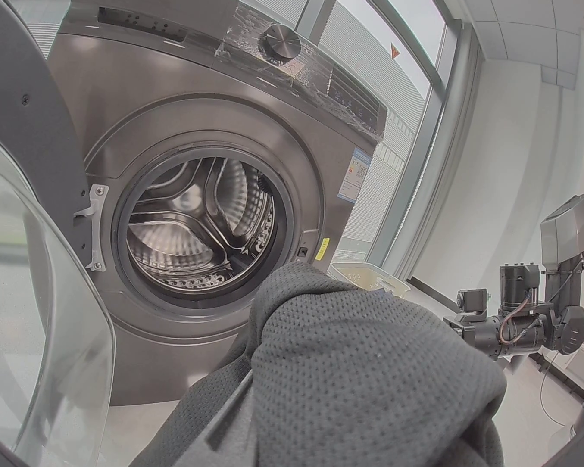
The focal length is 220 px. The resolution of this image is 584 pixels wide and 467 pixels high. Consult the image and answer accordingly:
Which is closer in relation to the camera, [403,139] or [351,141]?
[351,141]

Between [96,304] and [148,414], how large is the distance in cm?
48.6

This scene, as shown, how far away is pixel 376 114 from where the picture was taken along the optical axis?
0.436 meters

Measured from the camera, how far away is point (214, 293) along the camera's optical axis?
0.461 metres

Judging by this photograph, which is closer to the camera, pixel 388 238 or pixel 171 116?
pixel 171 116

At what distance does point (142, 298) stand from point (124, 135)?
25.7 centimetres

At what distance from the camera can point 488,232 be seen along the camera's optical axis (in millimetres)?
1830

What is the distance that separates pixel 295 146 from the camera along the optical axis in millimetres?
375

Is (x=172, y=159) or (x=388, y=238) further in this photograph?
(x=388, y=238)

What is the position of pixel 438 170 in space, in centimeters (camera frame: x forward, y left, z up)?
(183.4, -134.6, 59.6)

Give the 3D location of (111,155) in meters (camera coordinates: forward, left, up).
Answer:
(0.233, 0.233, 0.107)

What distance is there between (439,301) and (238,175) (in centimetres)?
244.8

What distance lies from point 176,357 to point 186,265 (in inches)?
12.24

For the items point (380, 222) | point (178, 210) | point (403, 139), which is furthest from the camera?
point (380, 222)

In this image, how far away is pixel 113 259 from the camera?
275 millimetres

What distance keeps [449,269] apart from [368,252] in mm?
931

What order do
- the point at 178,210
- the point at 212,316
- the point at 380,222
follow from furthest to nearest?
the point at 380,222 → the point at 178,210 → the point at 212,316

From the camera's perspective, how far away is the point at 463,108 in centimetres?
173.0

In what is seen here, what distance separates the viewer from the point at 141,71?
208mm

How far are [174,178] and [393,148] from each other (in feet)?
6.008

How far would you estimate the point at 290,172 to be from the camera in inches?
15.62

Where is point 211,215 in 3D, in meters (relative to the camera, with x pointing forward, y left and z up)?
(0.633, 0.236, 0.056)

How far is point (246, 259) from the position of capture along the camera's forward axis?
672 millimetres
